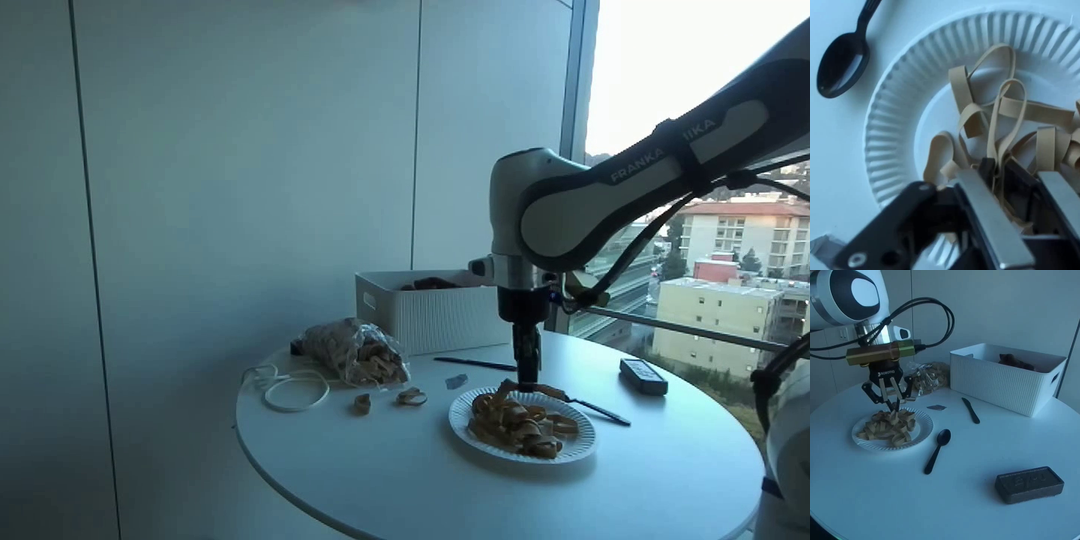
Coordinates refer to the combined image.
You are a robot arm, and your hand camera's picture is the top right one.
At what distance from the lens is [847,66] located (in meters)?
0.225

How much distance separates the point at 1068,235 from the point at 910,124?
0.164m

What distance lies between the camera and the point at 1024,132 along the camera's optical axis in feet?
0.722

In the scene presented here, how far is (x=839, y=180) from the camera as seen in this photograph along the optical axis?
26.1 centimetres

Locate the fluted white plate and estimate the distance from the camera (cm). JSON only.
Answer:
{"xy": [893, 124], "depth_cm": 23.1}

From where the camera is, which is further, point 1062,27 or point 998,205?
point 1062,27

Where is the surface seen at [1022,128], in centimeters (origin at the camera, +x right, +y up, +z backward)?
(6.2, 0.5, -22.0)

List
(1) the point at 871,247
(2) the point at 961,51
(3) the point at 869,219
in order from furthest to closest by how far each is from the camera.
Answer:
(3) the point at 869,219 → (2) the point at 961,51 → (1) the point at 871,247

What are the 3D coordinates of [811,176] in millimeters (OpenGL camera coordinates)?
(-127, -39, -265)

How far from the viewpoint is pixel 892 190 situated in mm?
238

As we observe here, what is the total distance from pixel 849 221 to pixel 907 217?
0.194 metres

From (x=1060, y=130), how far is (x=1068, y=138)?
0.012 meters

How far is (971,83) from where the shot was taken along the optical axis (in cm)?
22.2

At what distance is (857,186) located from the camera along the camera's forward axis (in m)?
0.259

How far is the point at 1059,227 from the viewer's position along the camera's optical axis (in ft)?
0.348

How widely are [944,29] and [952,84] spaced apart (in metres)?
0.040

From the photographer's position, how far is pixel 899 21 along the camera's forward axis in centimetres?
22.5
